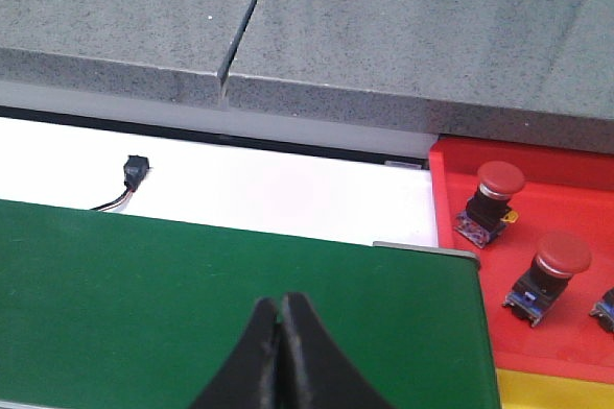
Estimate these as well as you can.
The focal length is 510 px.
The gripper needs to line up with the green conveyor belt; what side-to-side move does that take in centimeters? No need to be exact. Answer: left 13 cm
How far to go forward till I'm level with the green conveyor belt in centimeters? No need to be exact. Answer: approximately 19 cm
